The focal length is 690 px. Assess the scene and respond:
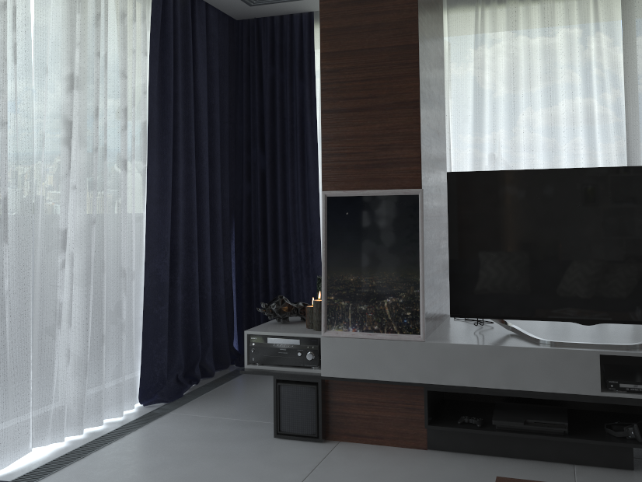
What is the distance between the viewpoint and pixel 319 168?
4906mm

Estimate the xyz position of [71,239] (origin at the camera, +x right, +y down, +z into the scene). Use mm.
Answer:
(-1233, -11, 3402)

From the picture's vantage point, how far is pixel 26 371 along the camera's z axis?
3.16 metres

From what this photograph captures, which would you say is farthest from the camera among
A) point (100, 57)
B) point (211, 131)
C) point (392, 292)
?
point (211, 131)

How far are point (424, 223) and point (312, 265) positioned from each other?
1.78 m

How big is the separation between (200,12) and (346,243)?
219 cm

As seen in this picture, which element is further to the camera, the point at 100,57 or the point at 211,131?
the point at 211,131

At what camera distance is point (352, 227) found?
10.9 ft

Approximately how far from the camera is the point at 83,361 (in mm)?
3505

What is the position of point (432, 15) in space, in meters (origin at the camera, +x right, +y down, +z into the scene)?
(0.60, -1.20, 3.58)

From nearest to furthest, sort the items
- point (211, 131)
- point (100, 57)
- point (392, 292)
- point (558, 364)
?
point (558, 364) < point (392, 292) < point (100, 57) < point (211, 131)

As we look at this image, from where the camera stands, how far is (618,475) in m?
2.95

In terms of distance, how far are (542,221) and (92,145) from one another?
2267mm

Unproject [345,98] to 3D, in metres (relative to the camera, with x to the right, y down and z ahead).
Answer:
(0.12, -0.70, 3.33)

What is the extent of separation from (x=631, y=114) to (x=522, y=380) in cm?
212

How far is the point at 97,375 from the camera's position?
11.9 ft

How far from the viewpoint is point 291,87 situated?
4929 mm

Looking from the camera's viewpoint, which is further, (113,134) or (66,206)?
(113,134)

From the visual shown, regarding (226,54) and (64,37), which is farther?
(226,54)

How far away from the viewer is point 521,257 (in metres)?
3.24

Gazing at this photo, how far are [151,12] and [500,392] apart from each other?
2850 mm

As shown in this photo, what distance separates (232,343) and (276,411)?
169 centimetres

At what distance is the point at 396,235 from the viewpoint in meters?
3.26
